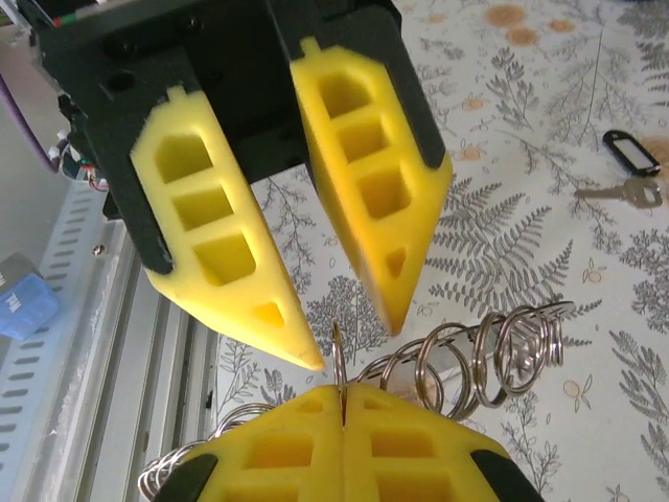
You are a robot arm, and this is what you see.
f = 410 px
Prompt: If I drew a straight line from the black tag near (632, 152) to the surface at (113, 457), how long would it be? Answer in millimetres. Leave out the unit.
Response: 398

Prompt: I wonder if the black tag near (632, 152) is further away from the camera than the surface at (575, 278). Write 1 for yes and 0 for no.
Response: 1

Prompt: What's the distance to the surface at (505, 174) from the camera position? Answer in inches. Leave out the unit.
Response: 11.9

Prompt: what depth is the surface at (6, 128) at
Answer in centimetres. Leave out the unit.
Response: 42.7

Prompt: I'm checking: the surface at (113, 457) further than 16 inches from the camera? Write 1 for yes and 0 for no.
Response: 0

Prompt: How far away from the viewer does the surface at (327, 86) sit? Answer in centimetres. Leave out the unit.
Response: 9.2

